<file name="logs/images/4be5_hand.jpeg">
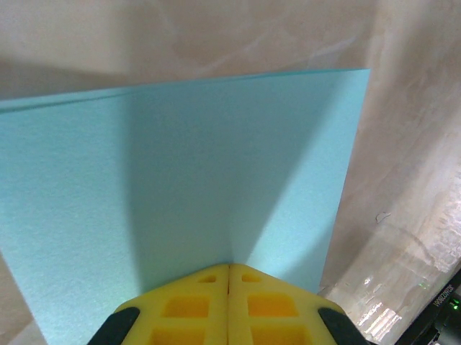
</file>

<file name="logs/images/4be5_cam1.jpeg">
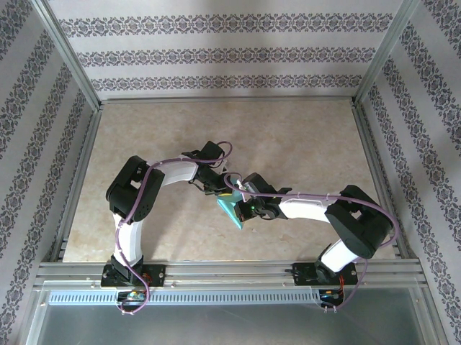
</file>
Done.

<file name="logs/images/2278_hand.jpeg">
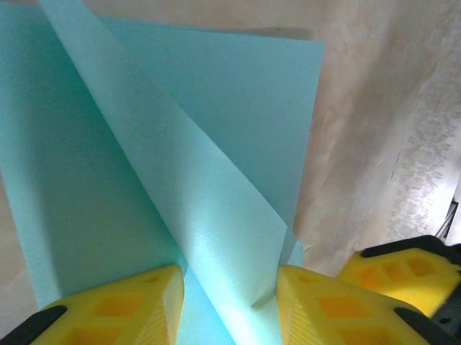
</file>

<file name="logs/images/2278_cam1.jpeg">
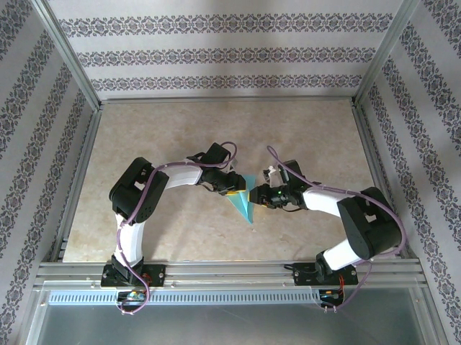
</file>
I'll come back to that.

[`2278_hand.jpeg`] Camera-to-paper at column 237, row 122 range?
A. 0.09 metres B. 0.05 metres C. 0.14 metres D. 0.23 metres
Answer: A.
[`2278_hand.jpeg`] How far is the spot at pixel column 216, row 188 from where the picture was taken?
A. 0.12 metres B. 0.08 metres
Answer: B.
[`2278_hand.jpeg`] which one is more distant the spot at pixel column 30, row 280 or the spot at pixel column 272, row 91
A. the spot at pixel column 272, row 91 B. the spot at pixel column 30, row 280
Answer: A.
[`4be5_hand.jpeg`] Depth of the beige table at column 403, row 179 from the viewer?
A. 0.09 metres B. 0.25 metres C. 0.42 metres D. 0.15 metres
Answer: D.
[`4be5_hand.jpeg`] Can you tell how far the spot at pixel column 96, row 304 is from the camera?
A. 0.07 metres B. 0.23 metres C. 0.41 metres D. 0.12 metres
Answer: A.
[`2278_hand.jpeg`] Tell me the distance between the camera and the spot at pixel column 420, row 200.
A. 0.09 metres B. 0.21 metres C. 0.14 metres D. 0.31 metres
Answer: D.
